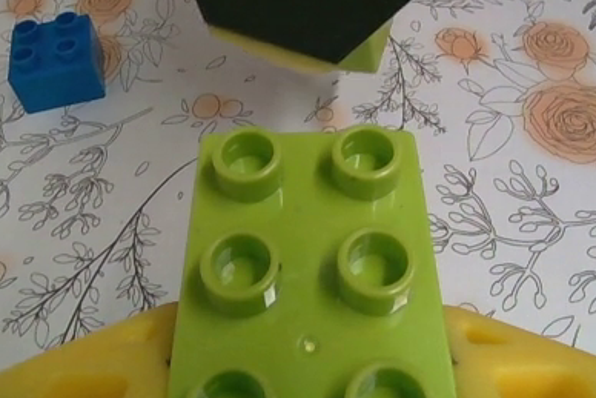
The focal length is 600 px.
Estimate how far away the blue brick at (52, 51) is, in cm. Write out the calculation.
Actual span ≈ 3.6 cm
Opposite edges: (46, 22), (64, 106)
Apparent span = √((64 − 46)² + (106 − 22)²) = 86 px
Distance = focal length × actual span ÷ apparent span = 600 × 3.6 ÷ 86 = 25.1 cm
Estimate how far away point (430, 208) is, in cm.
20.0
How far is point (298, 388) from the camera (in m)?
0.066
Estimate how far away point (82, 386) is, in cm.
7.1
